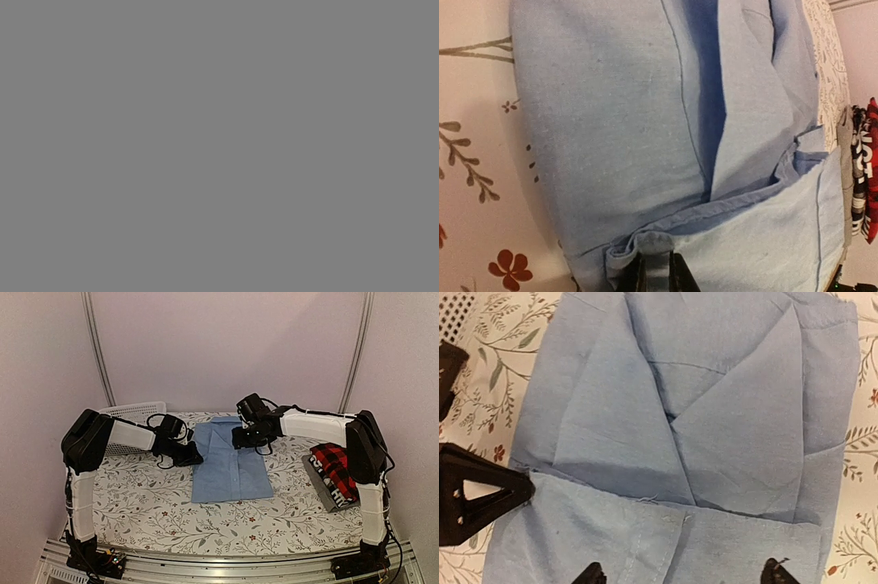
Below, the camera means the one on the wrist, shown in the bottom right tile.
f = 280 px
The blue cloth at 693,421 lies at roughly 7 in from the camera.
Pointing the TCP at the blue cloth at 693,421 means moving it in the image up.
